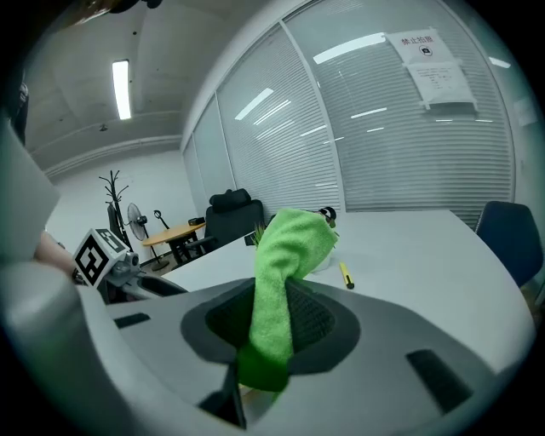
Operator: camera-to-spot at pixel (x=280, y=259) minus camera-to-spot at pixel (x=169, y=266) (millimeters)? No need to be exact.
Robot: approx. -1923 mm
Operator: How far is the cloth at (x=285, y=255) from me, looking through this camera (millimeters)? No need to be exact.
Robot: approx. 106 mm
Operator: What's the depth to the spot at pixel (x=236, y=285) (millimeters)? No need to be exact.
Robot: approx. 87 mm
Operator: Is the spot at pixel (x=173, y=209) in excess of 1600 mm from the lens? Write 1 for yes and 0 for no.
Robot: 1
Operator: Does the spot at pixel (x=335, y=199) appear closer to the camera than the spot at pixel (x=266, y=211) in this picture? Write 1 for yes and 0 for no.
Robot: 1
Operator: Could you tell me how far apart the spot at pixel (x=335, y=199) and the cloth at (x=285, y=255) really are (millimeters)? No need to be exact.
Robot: approx. 746 mm
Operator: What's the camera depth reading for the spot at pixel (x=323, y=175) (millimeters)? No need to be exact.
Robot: approx. 741 mm
